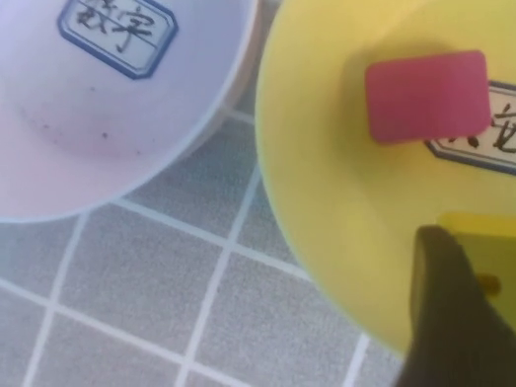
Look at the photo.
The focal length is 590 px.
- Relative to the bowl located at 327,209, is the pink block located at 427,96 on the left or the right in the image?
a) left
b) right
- b) right
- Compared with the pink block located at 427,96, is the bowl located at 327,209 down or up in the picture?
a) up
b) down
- b) down
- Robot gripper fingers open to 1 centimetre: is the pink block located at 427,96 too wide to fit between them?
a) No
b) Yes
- b) Yes
